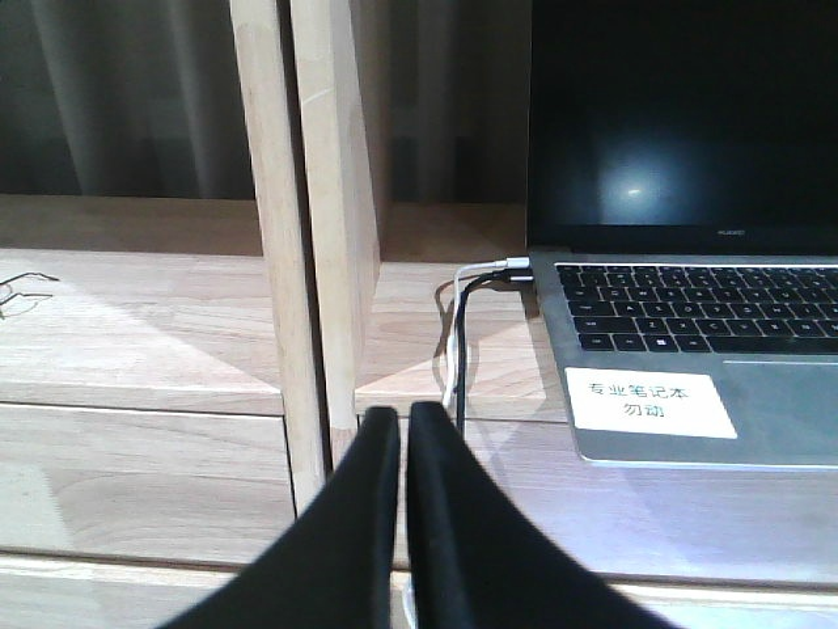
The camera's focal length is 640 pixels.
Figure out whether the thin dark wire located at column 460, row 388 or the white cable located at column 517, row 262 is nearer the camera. Closer: the thin dark wire
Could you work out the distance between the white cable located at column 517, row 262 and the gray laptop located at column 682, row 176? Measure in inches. It comes to 5.7in.
